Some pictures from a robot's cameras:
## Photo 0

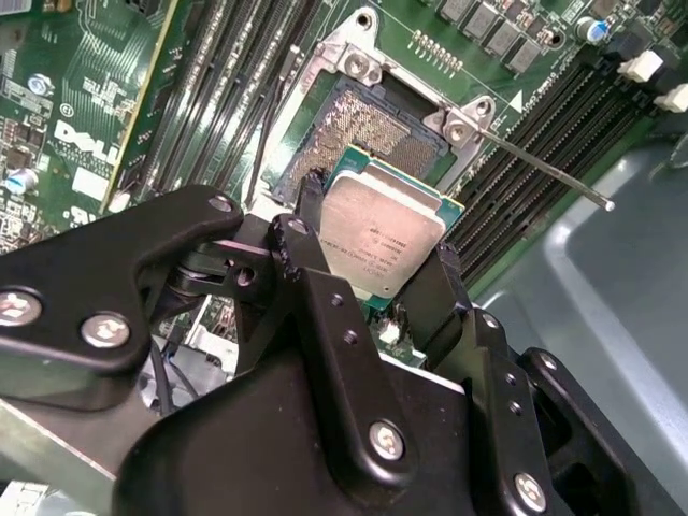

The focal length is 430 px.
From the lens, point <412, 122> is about 6 inches away.
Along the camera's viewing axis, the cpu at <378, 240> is 6 inches out.
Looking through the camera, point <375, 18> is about 6 inches away.
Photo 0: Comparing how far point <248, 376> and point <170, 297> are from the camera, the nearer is point <248, 376>.
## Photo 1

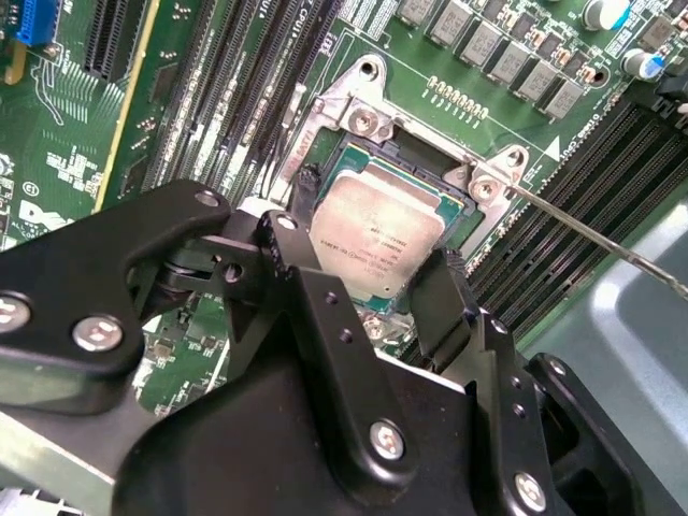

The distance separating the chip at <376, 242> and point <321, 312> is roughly 3 inches.
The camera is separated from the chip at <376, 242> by 6 inches.
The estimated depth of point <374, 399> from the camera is 3 inches.
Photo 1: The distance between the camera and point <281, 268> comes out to 4 inches.
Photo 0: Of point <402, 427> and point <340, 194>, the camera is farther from point <340, 194>.
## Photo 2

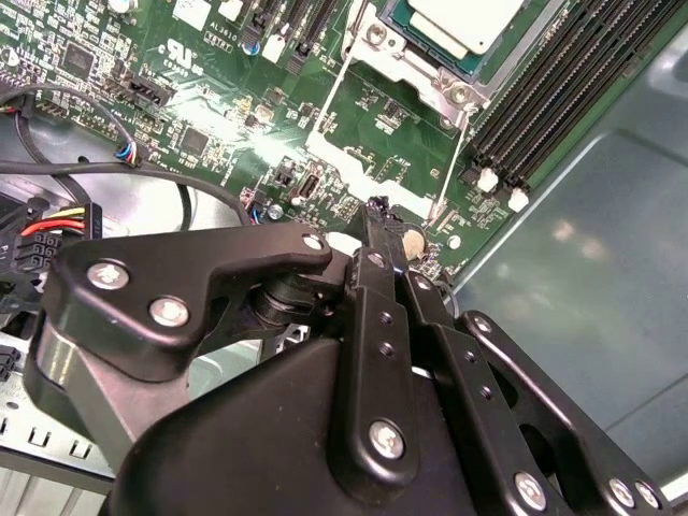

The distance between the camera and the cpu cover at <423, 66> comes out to 7 inches.
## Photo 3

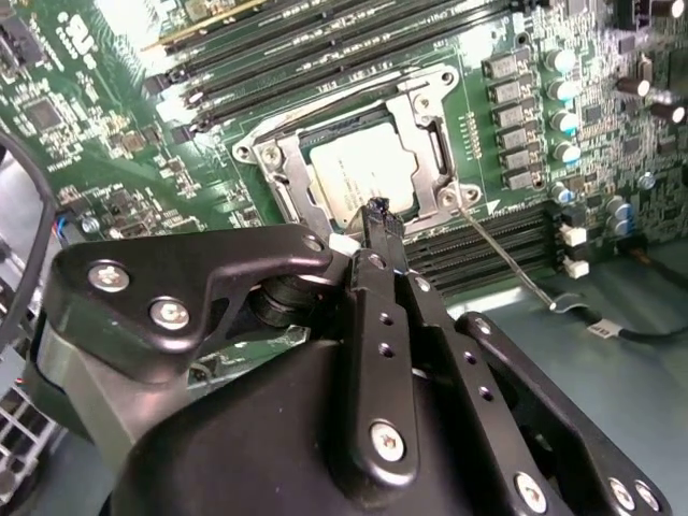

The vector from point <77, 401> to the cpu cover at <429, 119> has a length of 6 inches.
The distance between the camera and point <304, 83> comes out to 7 inches.
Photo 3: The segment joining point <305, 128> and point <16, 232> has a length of 7 inches.
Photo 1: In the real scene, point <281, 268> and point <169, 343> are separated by 4 inches, point to point.
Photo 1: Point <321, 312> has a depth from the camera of 3 inches.
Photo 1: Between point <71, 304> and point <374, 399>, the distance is 2 inches.
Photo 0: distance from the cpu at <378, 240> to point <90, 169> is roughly 5 inches
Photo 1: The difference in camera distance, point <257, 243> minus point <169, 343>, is -3 inches.
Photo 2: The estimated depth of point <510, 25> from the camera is 7 inches.
